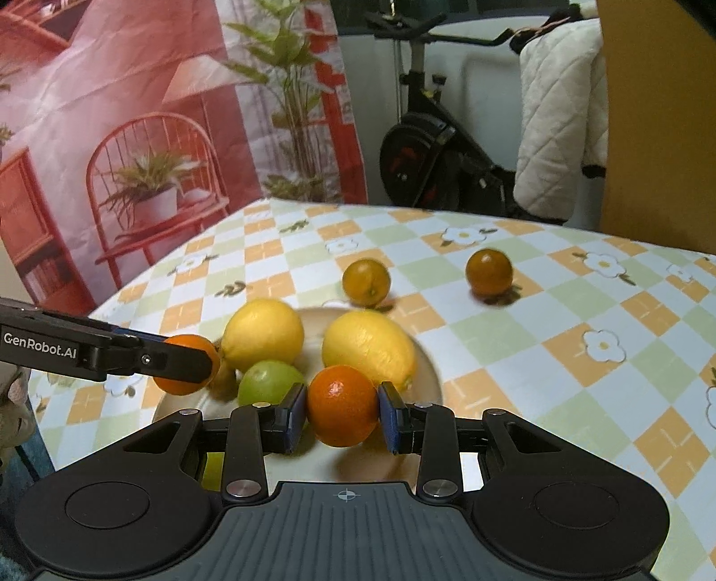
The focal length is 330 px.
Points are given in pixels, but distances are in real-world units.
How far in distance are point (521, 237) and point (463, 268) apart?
0.369 ft

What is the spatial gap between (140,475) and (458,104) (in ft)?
5.156

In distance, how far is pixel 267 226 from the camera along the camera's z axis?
53.7 centimetres

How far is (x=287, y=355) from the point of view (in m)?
0.231

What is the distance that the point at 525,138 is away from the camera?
2.064ft

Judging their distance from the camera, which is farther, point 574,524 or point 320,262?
point 320,262

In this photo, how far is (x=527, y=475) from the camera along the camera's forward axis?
55 millimetres

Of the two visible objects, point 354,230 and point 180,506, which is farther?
point 354,230

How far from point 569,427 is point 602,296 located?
0.163 metres

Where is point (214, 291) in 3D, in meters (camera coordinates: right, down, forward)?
(-0.161, -0.027, 0.392)

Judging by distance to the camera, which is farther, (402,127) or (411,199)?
(411,199)

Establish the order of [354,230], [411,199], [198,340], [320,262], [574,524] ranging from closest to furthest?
1. [574,524]
2. [198,340]
3. [320,262]
4. [354,230]
5. [411,199]

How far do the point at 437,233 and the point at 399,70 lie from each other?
140.8 cm

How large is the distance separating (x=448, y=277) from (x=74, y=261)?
1021mm

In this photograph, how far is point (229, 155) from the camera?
2.961 ft

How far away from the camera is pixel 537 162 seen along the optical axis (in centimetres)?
61.3

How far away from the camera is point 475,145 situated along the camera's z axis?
0.976m

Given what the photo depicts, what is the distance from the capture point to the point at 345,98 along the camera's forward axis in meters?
0.987

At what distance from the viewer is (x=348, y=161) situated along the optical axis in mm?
1108

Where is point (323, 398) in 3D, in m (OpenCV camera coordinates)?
(-0.009, 0.034, 0.131)

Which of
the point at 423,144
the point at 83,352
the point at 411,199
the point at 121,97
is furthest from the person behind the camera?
the point at 411,199

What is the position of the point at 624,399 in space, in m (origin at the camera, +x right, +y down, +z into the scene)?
(0.197, 0.061, 0.168)

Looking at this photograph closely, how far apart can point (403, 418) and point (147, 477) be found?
2.99 inches
